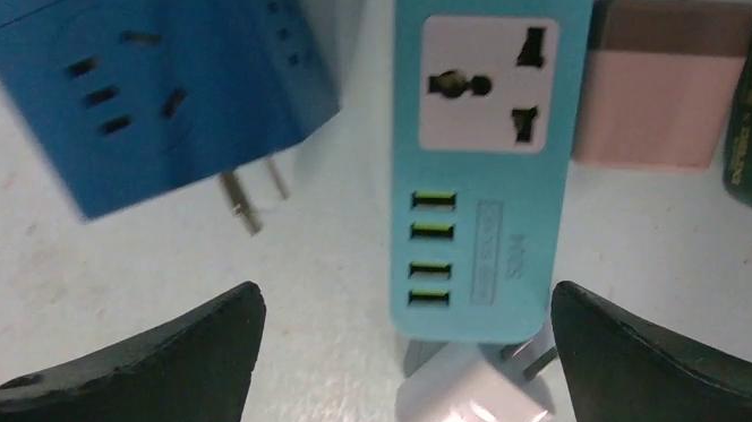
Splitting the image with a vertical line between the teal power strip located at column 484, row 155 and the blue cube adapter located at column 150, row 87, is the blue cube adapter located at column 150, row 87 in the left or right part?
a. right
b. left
b
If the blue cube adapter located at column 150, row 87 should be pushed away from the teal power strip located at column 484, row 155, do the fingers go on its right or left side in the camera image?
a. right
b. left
a
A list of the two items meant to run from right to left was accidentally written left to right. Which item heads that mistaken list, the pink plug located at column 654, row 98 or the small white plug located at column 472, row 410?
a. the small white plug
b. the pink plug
a
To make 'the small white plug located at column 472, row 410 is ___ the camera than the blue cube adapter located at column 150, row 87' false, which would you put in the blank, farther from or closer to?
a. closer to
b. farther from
a
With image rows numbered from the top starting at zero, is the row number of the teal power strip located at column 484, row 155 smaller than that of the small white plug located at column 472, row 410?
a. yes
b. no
a
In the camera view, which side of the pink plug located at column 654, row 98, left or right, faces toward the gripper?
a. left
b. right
a
